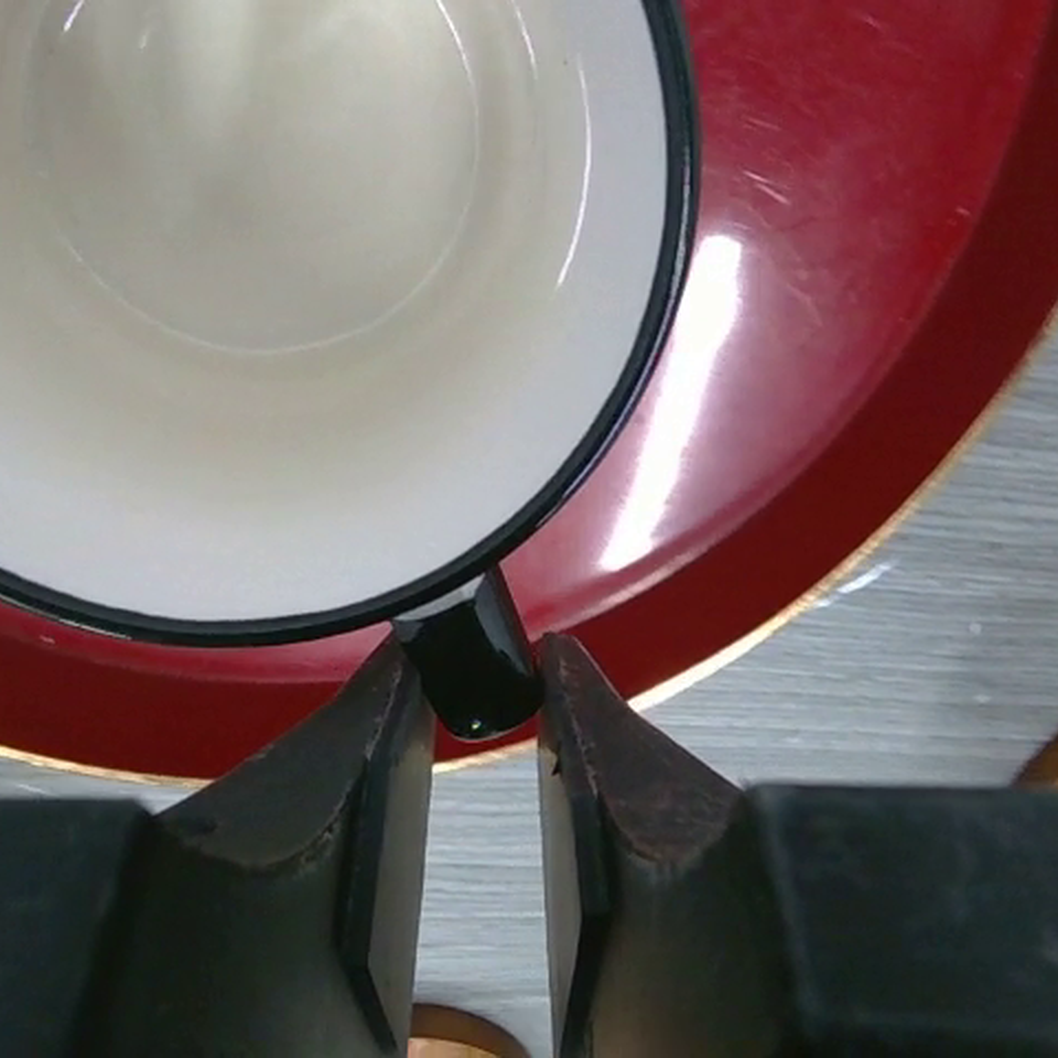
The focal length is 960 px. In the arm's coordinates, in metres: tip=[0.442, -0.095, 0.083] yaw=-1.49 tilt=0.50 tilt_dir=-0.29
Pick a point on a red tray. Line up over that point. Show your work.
Red tray: at (926, 131)
Spot straight below the gripper: (479, 649)
Gap right in the image ≈ 0.100 m
Gap up in the image ≈ 0.074 m
Image right, in the arm's axes = (cos(yaw), sin(yaw)) = (cos(-1.49), sin(-1.49)) = (0.081, -0.997)
Image up, in the arm's axes = (-sin(yaw), cos(yaw)) = (0.997, 0.081)
Move = gap right × image right + gap up × image up = 0.100 × (0.081, -0.997) + 0.074 × (0.997, 0.081) = (0.082, -0.094) m
Target = tip + move = (0.442, -0.095) + (0.082, -0.094) = (0.524, -0.189) m
Distance to move = √(0.082² + (-0.094)²) = 0.125 m
Lined up before the move (within 0.02 m)? 0.125 ≥ 0.02, so no
